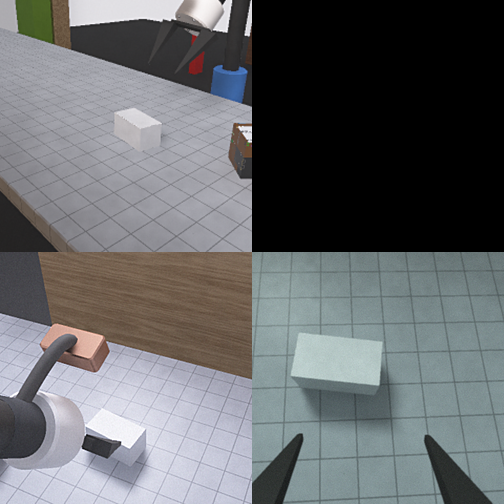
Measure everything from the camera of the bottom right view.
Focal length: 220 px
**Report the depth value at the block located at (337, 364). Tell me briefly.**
Measured from the camera, the block located at (337, 364) is 20 cm away.

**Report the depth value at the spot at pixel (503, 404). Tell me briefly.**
Measured from the camera, the spot at pixel (503, 404) is 25 cm away.

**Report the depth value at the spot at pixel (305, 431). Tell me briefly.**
Measured from the camera, the spot at pixel (305, 431) is 22 cm away.

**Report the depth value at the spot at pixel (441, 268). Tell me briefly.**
Measured from the camera, the spot at pixel (441, 268) is 29 cm away.

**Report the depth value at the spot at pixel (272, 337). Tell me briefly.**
Measured from the camera, the spot at pixel (272, 337) is 24 cm away.

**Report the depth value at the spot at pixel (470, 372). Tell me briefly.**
Measured from the camera, the spot at pixel (470, 372) is 26 cm away.

